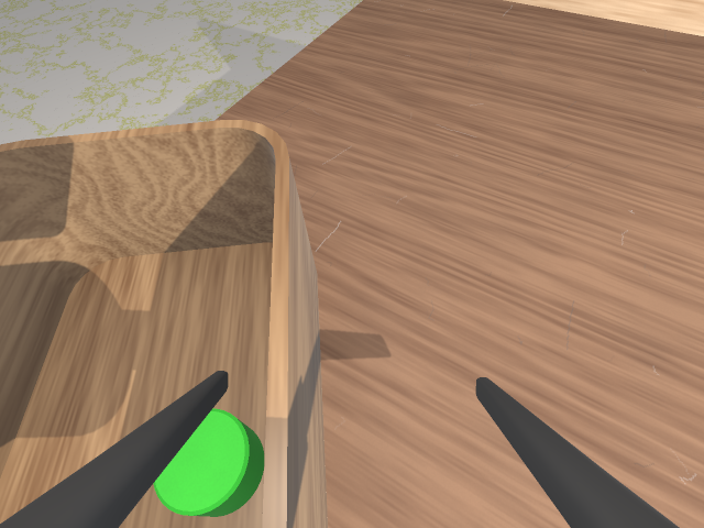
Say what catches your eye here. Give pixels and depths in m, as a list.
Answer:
- bin (157,307): 0.226 m
- cylinder (213,469): 0.150 m

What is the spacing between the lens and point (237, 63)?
1.65m

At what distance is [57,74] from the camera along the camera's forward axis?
1.68 metres

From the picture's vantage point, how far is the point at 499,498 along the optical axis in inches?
6.54

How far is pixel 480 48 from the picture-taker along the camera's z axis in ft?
1.22

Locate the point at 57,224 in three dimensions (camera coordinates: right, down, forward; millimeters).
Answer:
(-163, -22, 214)

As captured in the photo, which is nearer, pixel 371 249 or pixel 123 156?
pixel 123 156

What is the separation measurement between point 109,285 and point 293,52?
1716mm

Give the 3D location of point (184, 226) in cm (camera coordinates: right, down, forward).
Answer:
(-10.0, -2.3, 22.9)

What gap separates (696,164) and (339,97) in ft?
0.90

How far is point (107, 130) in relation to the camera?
56.19 inches

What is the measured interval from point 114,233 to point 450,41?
1.149ft

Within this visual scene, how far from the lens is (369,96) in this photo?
338 mm

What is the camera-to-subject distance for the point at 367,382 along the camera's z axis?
198 millimetres

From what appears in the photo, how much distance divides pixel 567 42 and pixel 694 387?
1.088 ft

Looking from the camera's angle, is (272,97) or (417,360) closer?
(417,360)

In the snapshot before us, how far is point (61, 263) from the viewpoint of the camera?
0.740ft
